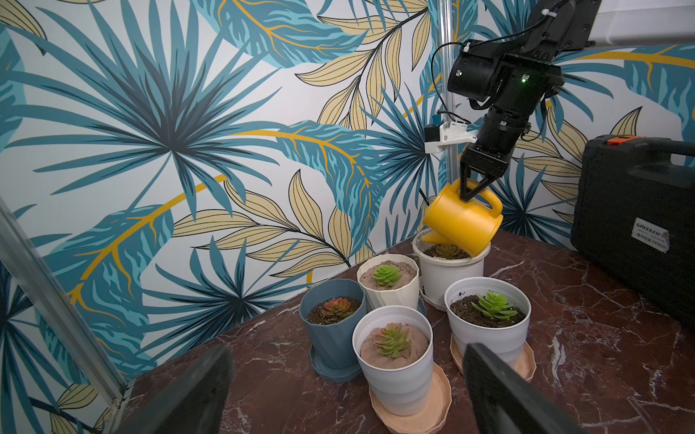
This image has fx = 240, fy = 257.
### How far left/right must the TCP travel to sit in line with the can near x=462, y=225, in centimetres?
Right by 21.8cm.

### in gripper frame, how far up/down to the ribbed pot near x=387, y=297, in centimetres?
Down by 26.8cm.

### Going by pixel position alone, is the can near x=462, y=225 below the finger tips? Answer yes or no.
No.

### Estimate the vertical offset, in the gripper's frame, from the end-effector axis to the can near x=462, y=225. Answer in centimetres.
Down by 13.4cm.

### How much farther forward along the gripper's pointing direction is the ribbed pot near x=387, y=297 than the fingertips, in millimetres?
About 303mm.

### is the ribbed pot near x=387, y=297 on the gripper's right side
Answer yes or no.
Yes.

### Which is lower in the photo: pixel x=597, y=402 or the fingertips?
Pixel x=597, y=402.

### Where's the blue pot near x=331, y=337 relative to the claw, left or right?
Left.

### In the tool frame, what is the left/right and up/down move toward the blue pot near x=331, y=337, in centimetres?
Left by 2.9cm and down by 29.5cm.

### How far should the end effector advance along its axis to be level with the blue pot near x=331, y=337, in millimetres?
About 237mm.

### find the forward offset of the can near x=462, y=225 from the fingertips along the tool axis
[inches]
About 13.3in.

